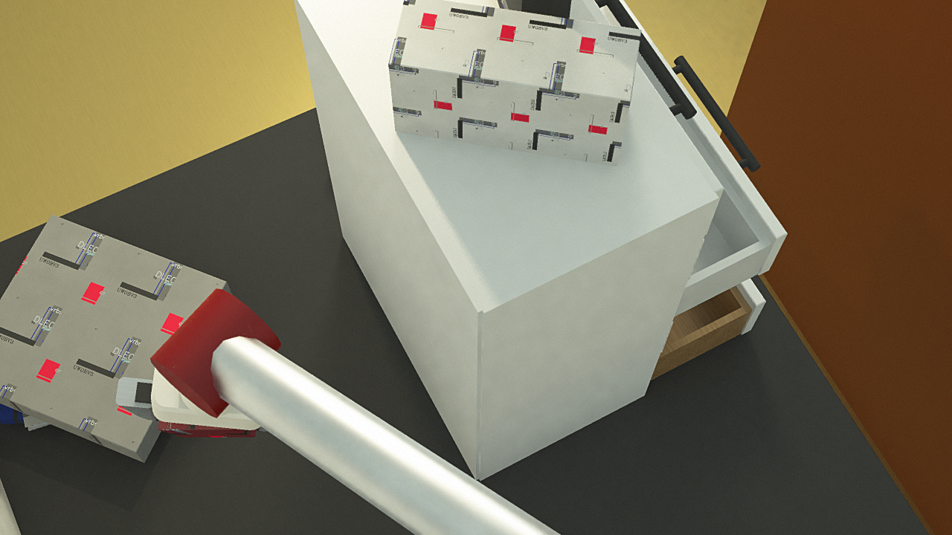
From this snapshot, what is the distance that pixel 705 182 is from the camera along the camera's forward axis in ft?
3.184

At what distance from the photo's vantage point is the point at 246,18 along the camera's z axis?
2.531m

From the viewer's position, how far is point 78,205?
236.2 centimetres

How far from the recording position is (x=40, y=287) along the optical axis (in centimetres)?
135.6

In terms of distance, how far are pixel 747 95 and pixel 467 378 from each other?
1119mm

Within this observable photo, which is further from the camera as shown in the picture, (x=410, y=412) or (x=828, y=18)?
(x=828, y=18)

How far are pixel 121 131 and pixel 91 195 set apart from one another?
0.455 ft

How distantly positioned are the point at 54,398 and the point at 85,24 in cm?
140.0

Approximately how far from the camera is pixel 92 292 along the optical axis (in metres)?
1.355

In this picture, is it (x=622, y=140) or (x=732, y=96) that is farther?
(x=732, y=96)

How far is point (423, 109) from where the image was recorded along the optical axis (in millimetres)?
950

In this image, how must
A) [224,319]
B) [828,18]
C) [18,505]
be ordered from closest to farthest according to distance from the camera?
1. [224,319]
2. [18,505]
3. [828,18]

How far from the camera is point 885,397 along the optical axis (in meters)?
2.071

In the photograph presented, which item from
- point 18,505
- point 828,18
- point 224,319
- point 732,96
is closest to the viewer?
point 224,319

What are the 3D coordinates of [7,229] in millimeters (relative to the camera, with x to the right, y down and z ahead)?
(-843, -69, 2341)

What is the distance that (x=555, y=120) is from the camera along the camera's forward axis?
93.0cm

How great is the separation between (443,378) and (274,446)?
9.21 inches

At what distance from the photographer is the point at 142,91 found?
8.079 feet

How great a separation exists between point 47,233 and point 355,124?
1.626 feet

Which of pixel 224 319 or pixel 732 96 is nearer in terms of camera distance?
pixel 224 319

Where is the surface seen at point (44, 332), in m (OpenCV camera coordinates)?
(-0.443, 0.067, 1.336)

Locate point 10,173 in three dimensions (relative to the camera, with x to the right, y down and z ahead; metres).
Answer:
(-0.855, -0.173, 2.388)

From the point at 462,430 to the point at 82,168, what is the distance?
1.374m
